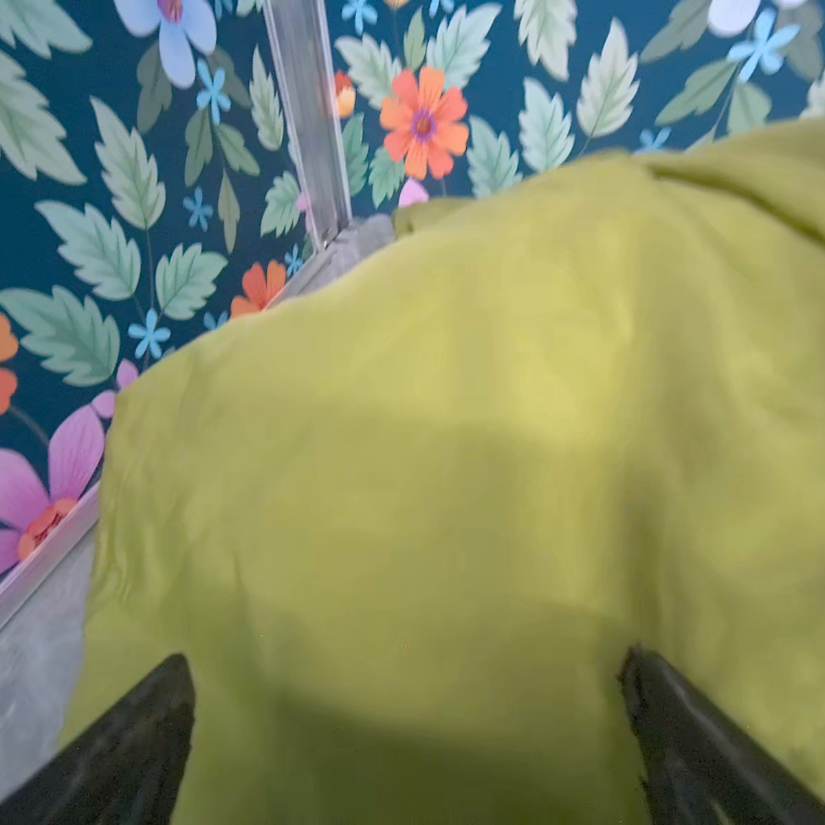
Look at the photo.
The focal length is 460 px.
Prompt: Which way, up or down in its own camera frame, should the end effector shift to point directly at the large yellow-green garment at [642, 410]? Reply in plain English.
Response: The answer is up.

Prompt: The large yellow-green garment at [642, 410] sideways from the fingers: how far, in mm? Roughly is fine. Reply in plain English.
Response: Roughly 61 mm right for the large yellow-green garment at [642, 410].

Prompt: For this image, determine the depth of the large yellow-green garment at [642, 410]. Report lengths in mm. Roughly is fine. Reply in plain English.
Response: Roughly 122 mm.

